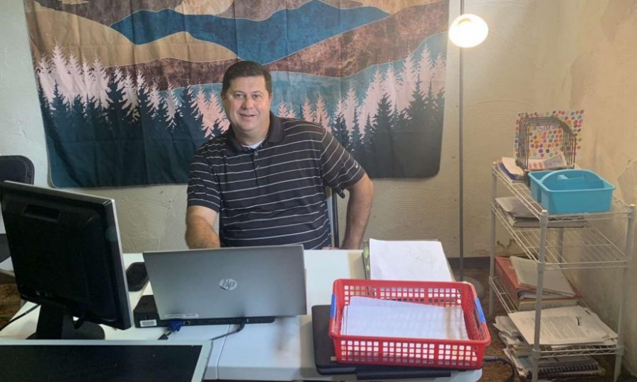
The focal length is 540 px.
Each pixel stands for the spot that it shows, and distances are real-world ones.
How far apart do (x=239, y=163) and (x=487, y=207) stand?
5.23 ft

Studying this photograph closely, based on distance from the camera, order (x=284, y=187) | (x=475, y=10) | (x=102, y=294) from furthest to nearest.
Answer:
(x=475, y=10) > (x=284, y=187) > (x=102, y=294)

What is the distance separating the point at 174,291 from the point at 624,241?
1683mm

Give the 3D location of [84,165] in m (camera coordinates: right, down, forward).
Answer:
(-1.26, -0.14, 2.89)

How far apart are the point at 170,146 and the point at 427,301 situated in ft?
6.33

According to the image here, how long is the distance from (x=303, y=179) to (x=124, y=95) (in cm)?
129

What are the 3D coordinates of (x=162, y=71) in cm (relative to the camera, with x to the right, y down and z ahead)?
(-79, -61, 274)

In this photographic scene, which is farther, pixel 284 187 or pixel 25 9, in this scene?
pixel 25 9

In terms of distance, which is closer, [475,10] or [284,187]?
[284,187]

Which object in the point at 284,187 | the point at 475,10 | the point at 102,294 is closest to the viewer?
the point at 102,294

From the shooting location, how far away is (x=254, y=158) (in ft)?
6.49

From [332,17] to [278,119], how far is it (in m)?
0.87

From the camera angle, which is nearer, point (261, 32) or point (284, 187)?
point (284, 187)

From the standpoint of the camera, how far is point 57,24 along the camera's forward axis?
2693mm

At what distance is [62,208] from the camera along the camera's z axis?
1.10 m

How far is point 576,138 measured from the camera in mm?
2107

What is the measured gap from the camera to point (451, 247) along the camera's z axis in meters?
3.05

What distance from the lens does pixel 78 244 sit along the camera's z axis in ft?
3.59

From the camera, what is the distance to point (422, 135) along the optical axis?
110 inches

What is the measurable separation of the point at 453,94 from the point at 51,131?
6.95ft

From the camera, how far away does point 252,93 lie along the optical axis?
1.97m

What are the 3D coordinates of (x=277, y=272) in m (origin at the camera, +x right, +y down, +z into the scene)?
(-0.09, 0.18, 1.21)

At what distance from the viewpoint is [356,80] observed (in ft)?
8.95
